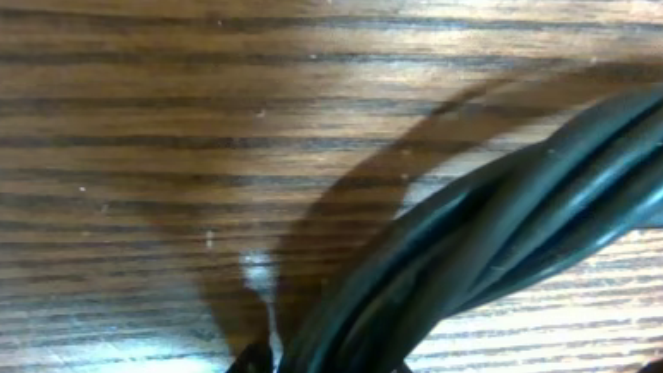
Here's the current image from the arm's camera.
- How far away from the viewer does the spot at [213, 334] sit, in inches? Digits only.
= 3.6
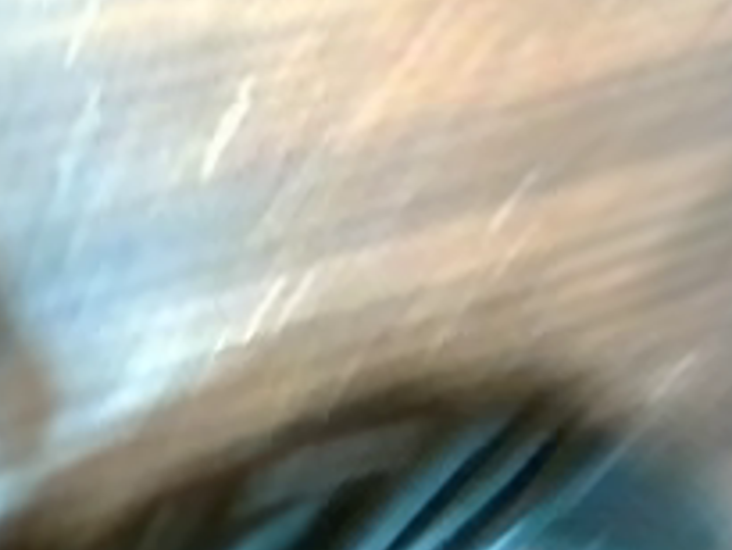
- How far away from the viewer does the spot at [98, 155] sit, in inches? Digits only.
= 3.4
